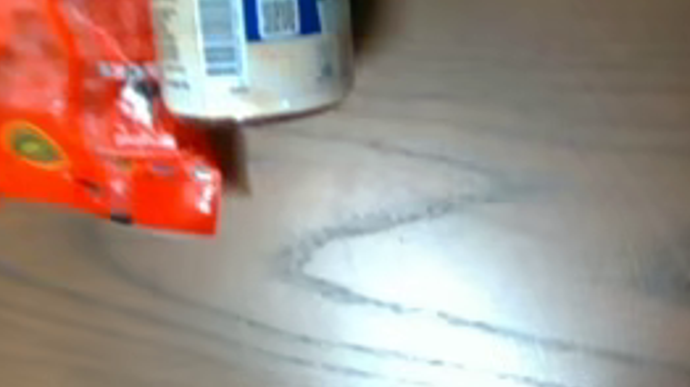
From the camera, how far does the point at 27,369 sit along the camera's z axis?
41.1 centimetres

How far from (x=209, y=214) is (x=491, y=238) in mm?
107

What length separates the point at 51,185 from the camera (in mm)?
349

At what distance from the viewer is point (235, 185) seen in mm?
350

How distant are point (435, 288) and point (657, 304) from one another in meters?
0.078

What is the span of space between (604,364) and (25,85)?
0.804 feet

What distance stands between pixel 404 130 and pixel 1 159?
169 millimetres

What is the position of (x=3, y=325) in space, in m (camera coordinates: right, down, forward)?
(-0.169, 0.065, 0.406)

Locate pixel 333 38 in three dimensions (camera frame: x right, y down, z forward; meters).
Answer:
(-0.005, -0.050, 0.273)

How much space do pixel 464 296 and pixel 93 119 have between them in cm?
15.8

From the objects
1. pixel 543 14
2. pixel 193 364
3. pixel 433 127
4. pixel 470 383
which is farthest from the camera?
pixel 193 364

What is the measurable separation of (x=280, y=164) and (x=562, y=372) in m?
0.134

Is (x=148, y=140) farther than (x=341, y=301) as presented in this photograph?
No

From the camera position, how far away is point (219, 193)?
353 millimetres

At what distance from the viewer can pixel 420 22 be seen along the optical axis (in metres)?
0.310

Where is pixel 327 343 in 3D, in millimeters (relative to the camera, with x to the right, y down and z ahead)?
(-8, 63, 363)

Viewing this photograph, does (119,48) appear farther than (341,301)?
No

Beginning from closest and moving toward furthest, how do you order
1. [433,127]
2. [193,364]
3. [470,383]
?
[433,127] < [470,383] < [193,364]

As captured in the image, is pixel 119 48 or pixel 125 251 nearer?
pixel 119 48

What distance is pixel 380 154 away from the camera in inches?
12.99

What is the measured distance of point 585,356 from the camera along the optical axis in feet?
1.104

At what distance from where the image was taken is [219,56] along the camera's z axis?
0.262 meters

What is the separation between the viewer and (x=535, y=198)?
0.321 metres
